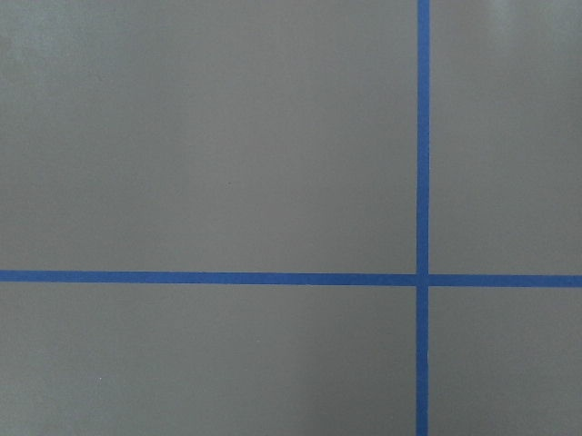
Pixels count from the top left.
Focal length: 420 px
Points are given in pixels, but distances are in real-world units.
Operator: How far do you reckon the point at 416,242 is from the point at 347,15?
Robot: 20.3 centimetres.
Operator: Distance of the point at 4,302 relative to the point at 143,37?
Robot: 26.6 centimetres.
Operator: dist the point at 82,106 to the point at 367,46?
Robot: 25.4 centimetres.
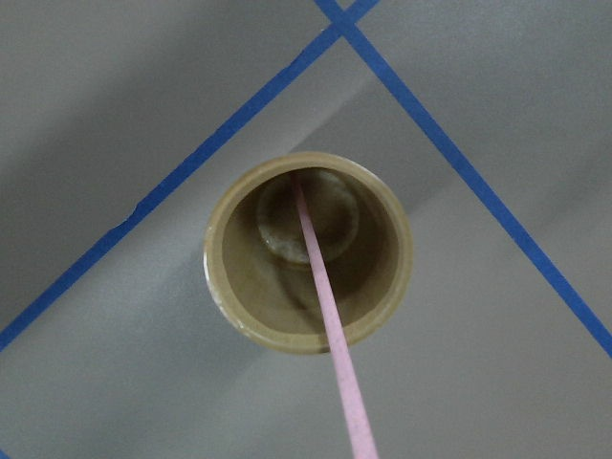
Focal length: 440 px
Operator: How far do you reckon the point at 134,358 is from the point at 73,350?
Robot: 4.4 centimetres.
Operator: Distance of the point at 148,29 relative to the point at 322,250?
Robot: 17.9 centimetres.
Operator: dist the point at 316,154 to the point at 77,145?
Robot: 20.0 centimetres.
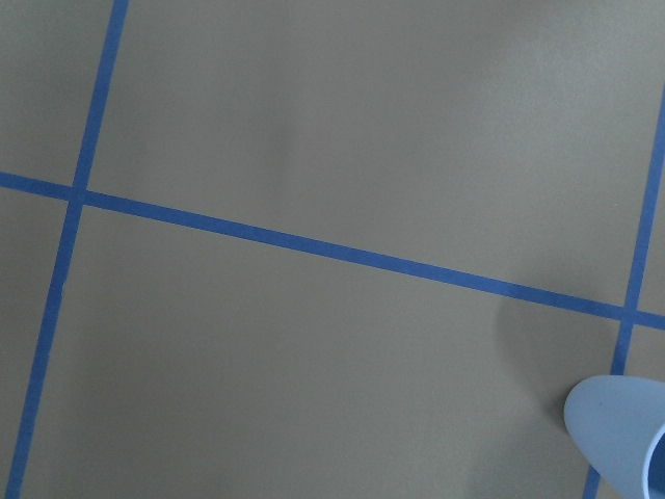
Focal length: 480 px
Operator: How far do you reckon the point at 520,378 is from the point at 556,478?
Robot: 7.7 centimetres.
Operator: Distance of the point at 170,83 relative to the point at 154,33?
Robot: 3.7 centimetres.
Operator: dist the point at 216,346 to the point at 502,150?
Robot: 24.6 centimetres.
